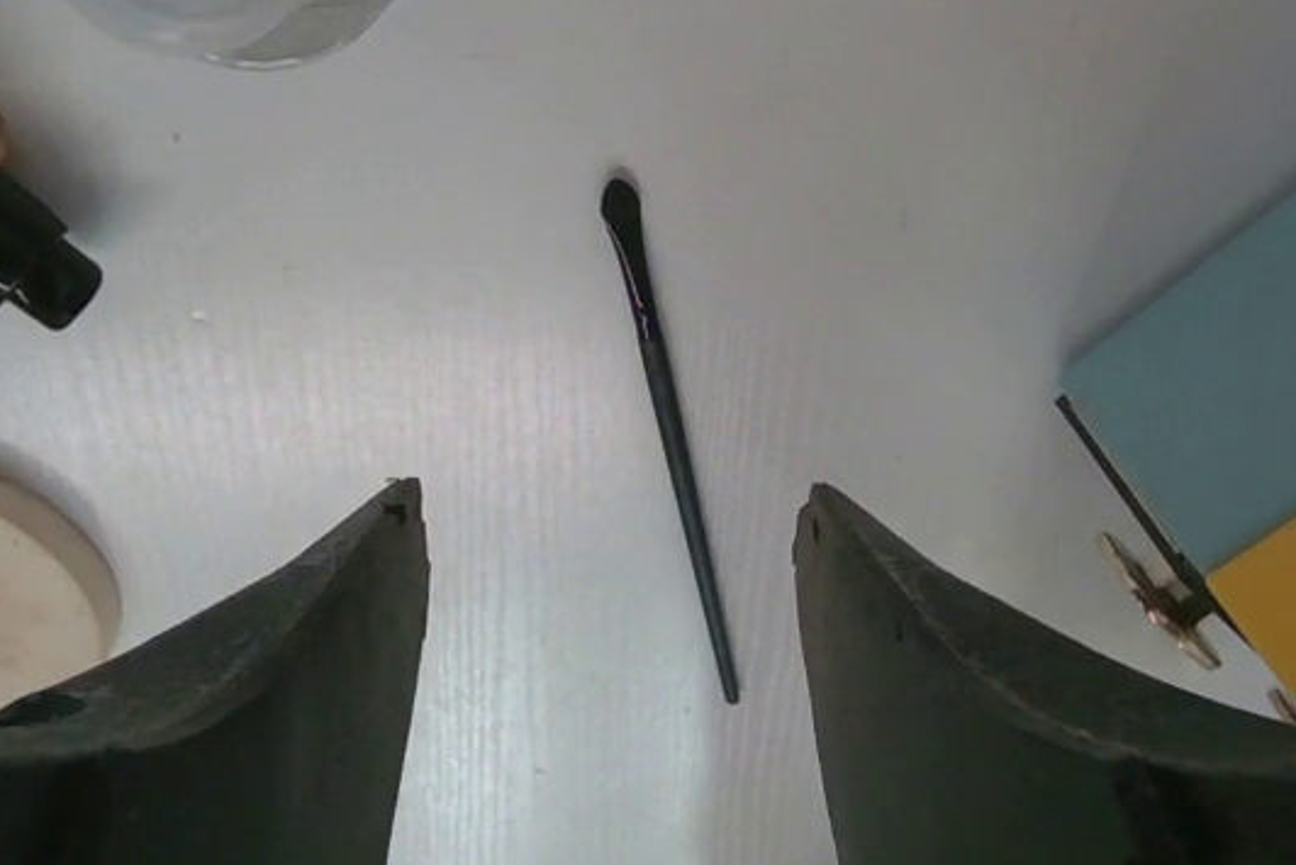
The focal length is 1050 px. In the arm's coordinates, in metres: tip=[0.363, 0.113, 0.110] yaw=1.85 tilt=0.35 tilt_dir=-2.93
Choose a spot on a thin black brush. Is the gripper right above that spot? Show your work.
Thin black brush: at (668, 437)
Where the gripper would land: (602, 224)
Offset right in the picture ~ 0.016 m
Offset up in the picture ~ -0.057 m
Picture right, in the arm's axes = (cos(yaw), sin(yaw)) = (cos(1.85), sin(1.85)) = (-0.276, 0.961)
Picture up, in the arm's axes = (-sin(yaw), cos(yaw)) = (-0.961, -0.276)
Move = offset right * picture right + offset up * picture up = 0.016 * (-0.276, 0.961) + (-0.057) * (-0.961, -0.276) = (0.050, 0.031) m
Goal = tip + move = (0.363, 0.113) + (0.050, 0.031) = (0.413, 0.144) m
Distance to move = sqrt(0.050**2 + 0.031**2) = 0.059 m
Lined up (within 0.02 m)? 0.059 >= 0.02, so no
